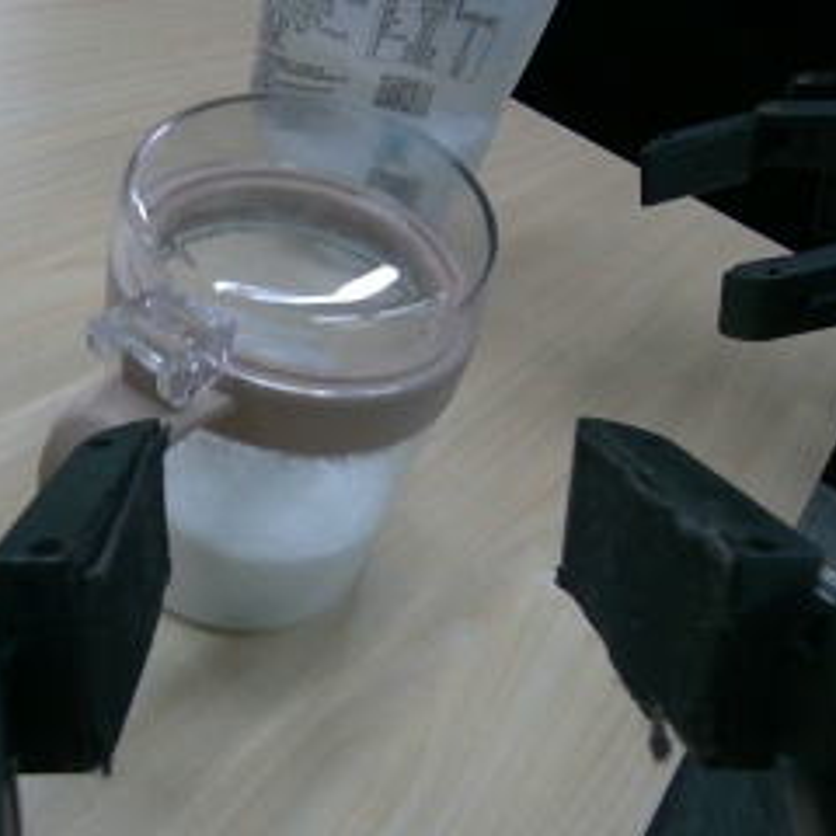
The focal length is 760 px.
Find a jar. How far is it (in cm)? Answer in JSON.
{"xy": [297, 350], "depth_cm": 13.7}
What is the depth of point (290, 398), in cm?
13.3
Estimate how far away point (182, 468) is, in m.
0.16
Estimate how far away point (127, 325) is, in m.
0.13
